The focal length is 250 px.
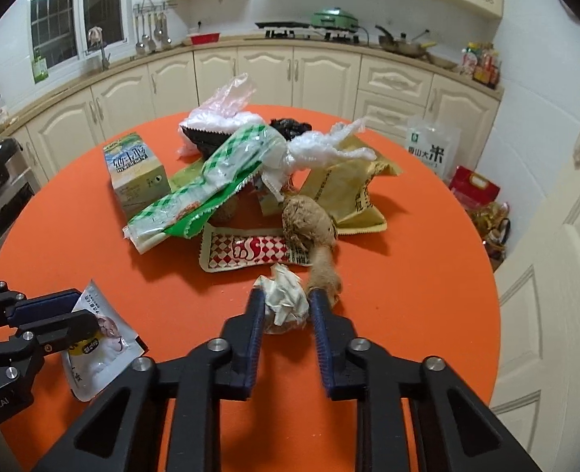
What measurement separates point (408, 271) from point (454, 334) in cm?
5.6

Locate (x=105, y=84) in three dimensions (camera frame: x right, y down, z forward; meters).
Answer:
(-1.006, -0.827, 0.896)

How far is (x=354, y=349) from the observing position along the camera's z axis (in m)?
0.07

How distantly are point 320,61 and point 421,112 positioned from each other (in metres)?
0.65

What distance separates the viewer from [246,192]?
0.689ft

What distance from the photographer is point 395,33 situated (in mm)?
1223

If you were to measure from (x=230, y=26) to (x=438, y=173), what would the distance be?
2.06m

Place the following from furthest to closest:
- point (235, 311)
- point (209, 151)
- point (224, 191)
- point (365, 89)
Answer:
1. point (365, 89)
2. point (209, 151)
3. point (224, 191)
4. point (235, 311)

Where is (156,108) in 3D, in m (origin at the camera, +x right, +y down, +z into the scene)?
(-0.898, -0.859, 1.349)

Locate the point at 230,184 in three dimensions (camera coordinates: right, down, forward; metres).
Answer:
(-0.039, -0.035, 0.162)

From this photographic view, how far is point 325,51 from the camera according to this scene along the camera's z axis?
1.14 metres

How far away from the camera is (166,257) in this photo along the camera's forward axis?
0.531ft

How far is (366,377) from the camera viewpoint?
0.212ft

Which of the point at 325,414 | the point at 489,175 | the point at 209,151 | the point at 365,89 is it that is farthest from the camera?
the point at 365,89

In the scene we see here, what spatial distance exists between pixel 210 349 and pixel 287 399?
5.9 cm

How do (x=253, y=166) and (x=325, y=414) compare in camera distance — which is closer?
(x=325, y=414)

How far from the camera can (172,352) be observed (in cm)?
11.7

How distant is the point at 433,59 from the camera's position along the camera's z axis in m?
1.10

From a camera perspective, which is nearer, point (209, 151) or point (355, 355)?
point (355, 355)

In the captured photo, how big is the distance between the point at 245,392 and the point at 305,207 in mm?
120

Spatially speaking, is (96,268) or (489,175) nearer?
(96,268)

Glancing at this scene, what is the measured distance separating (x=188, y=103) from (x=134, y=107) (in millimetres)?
529

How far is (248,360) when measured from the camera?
0.07 metres
